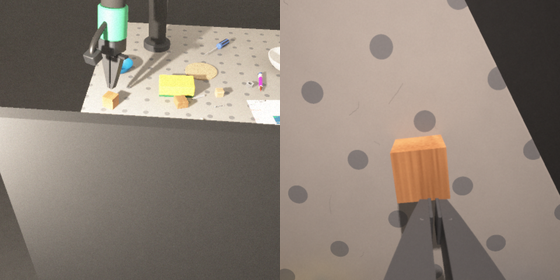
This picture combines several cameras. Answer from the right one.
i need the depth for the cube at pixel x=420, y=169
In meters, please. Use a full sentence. In this image, the depth of the cube at pixel x=420, y=169 is roughly 0.132 meters.
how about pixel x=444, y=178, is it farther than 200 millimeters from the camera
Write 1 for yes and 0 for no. 0
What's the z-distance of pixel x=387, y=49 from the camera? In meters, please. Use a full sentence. Pixel x=387, y=49 lies at roughly 0.146 meters from the camera.
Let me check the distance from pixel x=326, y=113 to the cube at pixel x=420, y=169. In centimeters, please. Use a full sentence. distance from pixel x=326, y=113 to the cube at pixel x=420, y=169 is roughly 7.8 centimeters
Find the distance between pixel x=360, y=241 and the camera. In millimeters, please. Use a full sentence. In this image, the depth of pixel x=360, y=241 is roughly 181 millimeters.
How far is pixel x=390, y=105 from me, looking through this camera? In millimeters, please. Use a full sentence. The range from the camera to pixel x=390, y=105 is 155 millimeters.
